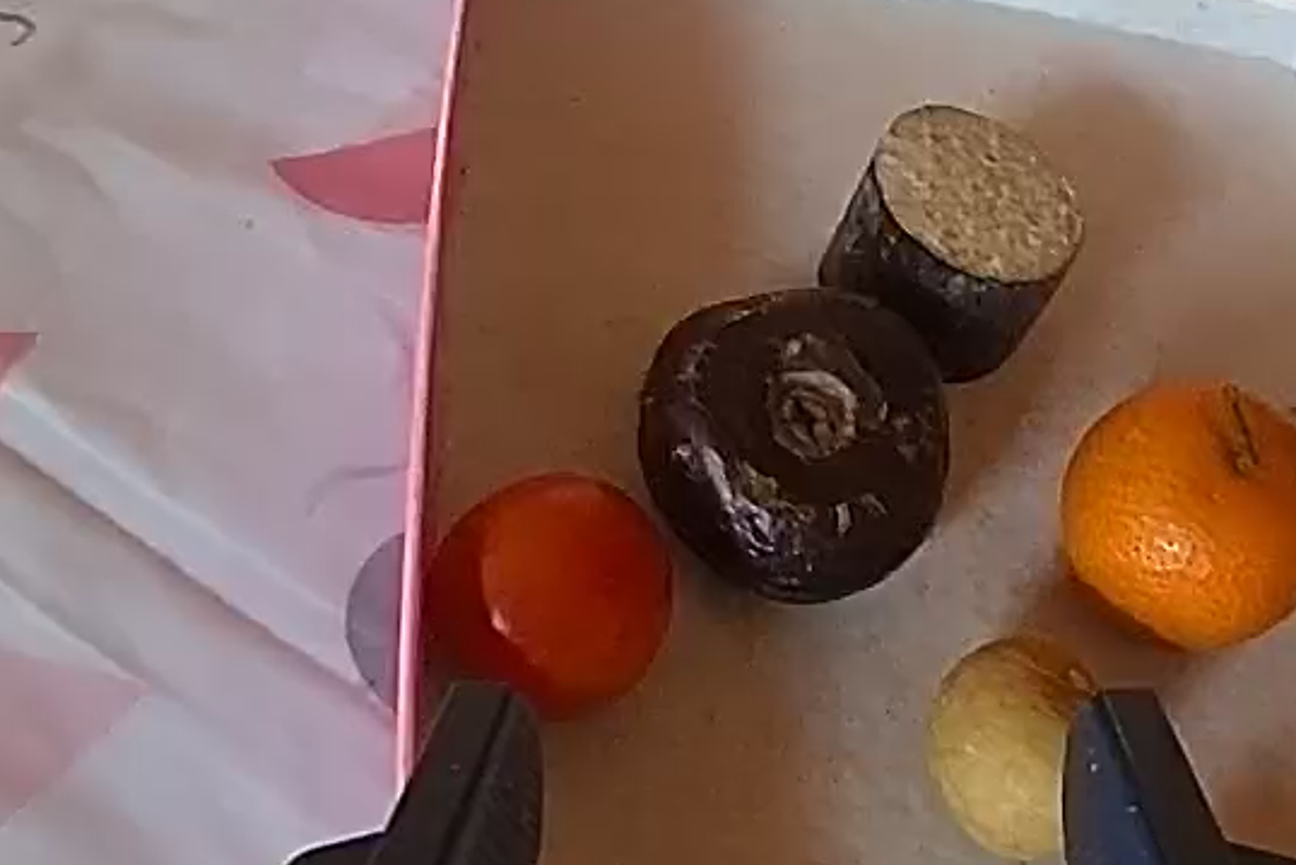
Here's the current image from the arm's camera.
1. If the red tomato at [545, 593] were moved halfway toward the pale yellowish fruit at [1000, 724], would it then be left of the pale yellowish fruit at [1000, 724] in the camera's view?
yes
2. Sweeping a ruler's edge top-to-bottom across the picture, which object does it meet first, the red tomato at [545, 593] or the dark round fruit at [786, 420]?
the dark round fruit
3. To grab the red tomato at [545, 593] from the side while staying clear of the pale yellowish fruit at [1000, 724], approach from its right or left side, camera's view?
left
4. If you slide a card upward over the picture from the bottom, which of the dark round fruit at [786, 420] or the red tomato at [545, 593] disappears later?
the dark round fruit
